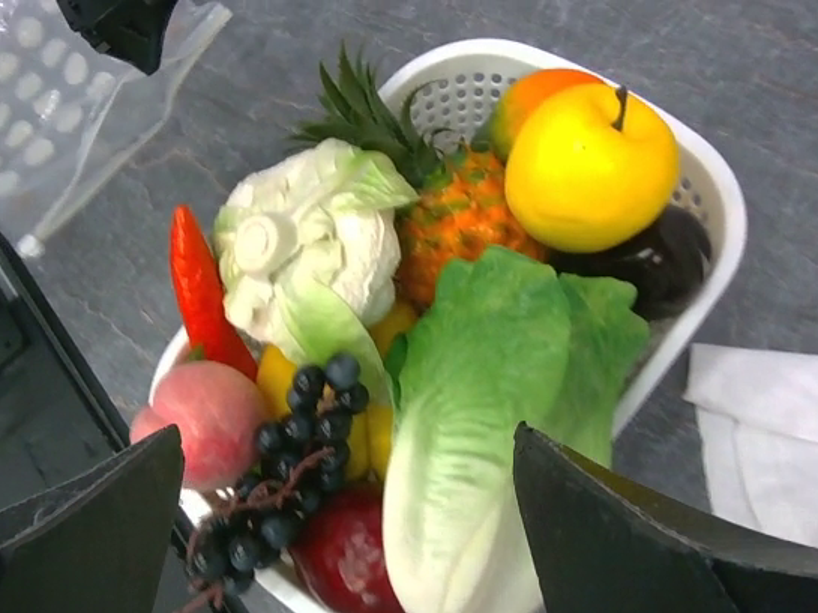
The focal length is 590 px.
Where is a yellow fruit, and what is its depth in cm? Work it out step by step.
Position in the image: (592, 164)
Opposite edges: (532, 112), (646, 226)
Size in the image = √((646 - 532)² + (226 - 112)²) = 161 px
Real size ≈ 7.7 cm
Distance = focal length · real size / size in the image = 590 · 7.7 / 161 = 28.2 cm
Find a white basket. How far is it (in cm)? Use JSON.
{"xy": [469, 74], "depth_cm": 38.6}
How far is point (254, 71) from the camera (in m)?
0.514
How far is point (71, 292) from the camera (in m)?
0.507
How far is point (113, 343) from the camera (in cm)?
48.7
